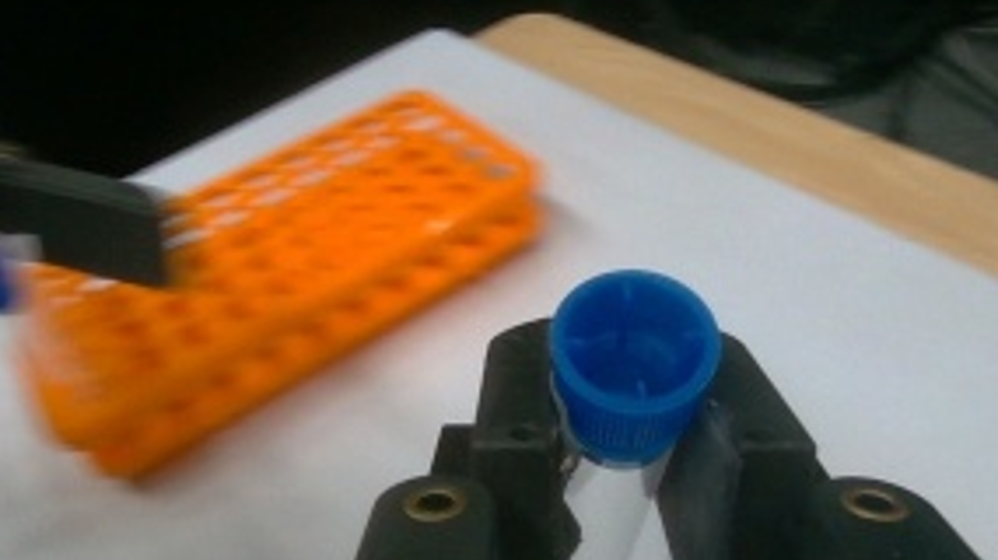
Suppose a fan blew on the blue cap near (663, 327) from the side that faces the centre of the picture. Which way would it get pushed, right or left?
Answer: right
Turning the picture 90 degrees anticlockwise into portrait, which half would hold the blue cap near (663, 327), the bottom or top?
Answer: top
